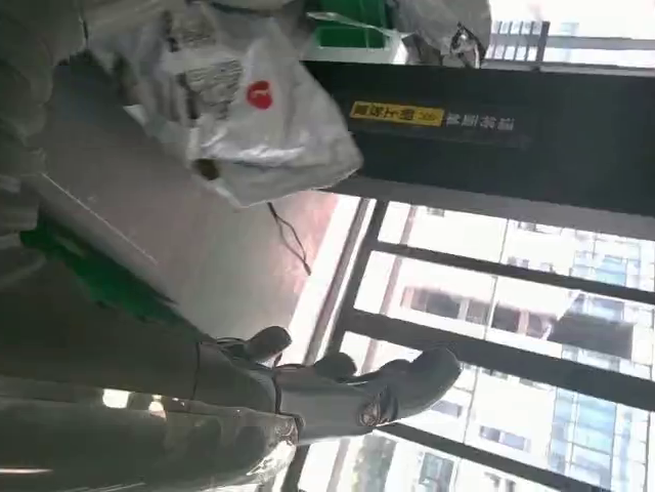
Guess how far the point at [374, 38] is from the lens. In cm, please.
60.8 centimetres
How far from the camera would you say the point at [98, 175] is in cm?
32.9 centimetres
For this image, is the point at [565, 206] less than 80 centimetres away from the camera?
yes
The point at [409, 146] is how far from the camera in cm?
40.6 centimetres
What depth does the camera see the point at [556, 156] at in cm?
36.0 centimetres
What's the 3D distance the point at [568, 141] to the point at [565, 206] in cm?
6.1 centimetres
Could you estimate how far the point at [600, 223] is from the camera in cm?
34.4 centimetres
